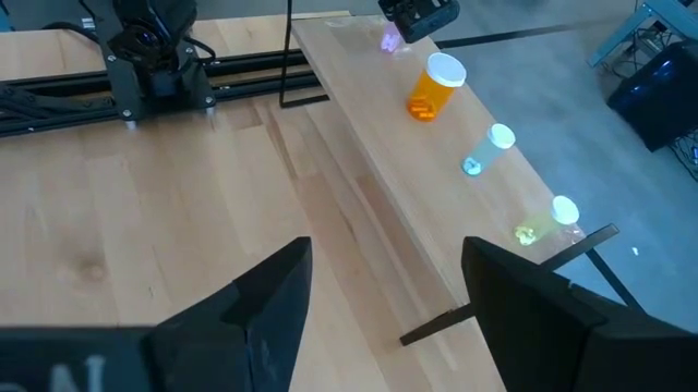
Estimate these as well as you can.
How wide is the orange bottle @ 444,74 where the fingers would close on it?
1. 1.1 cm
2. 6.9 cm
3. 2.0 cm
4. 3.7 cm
4. 3.7 cm
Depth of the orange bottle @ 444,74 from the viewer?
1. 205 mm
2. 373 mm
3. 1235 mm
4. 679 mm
2. 373 mm
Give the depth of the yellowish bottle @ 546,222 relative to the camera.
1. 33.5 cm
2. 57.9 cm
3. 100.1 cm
1. 33.5 cm
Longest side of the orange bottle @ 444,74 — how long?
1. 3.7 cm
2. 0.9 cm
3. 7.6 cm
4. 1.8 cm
3. 7.6 cm
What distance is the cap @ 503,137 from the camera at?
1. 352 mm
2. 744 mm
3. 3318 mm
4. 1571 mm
1. 352 mm
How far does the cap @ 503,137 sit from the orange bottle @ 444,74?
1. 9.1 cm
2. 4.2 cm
1. 9.1 cm
